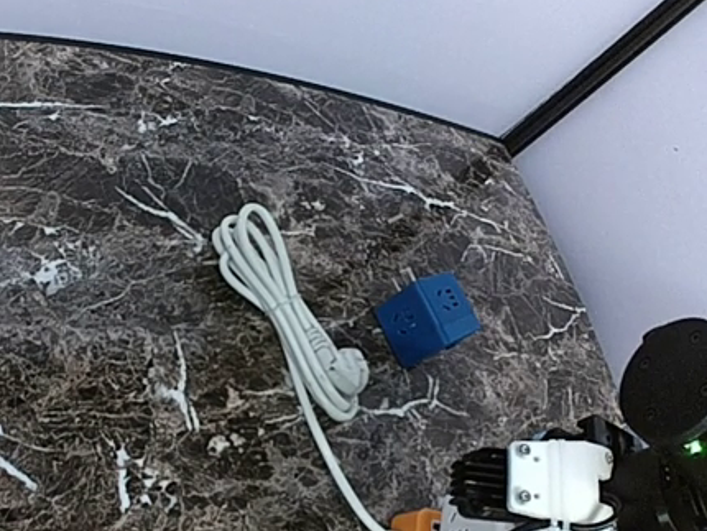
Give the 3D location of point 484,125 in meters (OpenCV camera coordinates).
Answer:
(0.217, -0.229, 0.897)

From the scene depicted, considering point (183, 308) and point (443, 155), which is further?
point (443, 155)

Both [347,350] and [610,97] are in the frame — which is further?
[610,97]

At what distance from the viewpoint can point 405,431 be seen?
0.46 m

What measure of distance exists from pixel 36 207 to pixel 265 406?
217mm

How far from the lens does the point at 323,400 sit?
0.40 meters

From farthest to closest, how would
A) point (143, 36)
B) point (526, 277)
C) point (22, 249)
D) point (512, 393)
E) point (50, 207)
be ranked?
point (526, 277) → point (512, 393) → point (143, 36) → point (50, 207) → point (22, 249)

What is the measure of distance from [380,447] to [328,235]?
0.644ft

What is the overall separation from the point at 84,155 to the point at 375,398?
0.30 m

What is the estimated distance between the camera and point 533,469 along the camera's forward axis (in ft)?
0.86

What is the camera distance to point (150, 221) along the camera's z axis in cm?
40.6

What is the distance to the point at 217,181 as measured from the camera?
468mm

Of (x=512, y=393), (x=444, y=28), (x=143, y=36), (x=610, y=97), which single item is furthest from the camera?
(x=610, y=97)

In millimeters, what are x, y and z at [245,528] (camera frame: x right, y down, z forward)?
(-66, 168, 329)

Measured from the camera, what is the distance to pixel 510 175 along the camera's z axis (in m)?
0.84

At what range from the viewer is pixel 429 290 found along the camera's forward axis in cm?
46.8

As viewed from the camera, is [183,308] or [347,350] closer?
[183,308]

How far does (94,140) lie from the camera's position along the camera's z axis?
1.347 ft

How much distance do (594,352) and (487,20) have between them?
46.2 centimetres

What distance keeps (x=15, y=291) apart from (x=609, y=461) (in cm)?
37.4

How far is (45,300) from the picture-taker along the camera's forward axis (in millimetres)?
324

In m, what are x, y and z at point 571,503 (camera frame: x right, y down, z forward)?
(0.115, 0.117, 0.257)

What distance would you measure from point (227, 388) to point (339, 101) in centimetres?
40.2
